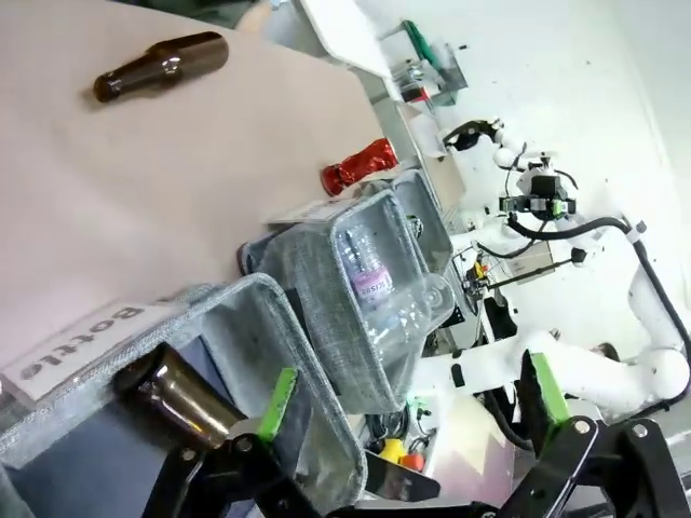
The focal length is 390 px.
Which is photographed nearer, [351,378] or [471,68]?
[351,378]

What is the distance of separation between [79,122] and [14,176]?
0.084m

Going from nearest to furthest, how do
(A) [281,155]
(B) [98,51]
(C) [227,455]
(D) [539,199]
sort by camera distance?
(C) [227,455], (B) [98,51], (A) [281,155], (D) [539,199]

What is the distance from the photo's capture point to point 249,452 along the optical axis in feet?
0.327

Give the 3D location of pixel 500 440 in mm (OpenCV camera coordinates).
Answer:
(509, 580, 1132)

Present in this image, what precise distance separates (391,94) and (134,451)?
1.835 meters

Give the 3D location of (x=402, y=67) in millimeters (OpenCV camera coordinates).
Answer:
(288, -1003, 1809)

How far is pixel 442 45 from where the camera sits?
7.361ft

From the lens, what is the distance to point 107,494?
0.651 feet

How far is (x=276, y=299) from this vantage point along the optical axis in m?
0.318

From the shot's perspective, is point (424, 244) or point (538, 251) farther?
point (538, 251)

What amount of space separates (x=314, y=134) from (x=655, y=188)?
2763mm

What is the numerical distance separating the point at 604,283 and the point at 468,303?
148.2cm

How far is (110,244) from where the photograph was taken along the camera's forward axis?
0.274m

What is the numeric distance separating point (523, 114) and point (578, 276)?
1304mm

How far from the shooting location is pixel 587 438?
84mm

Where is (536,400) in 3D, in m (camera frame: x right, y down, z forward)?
(0.064, 0.046, 0.116)

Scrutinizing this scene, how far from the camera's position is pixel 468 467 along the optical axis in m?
0.930

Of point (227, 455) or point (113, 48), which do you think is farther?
point (113, 48)

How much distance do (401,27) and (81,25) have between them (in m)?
1.954

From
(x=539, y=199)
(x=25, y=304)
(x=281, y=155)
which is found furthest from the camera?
(x=539, y=199)

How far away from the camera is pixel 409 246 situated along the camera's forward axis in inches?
24.66

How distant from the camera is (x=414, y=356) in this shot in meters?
0.515
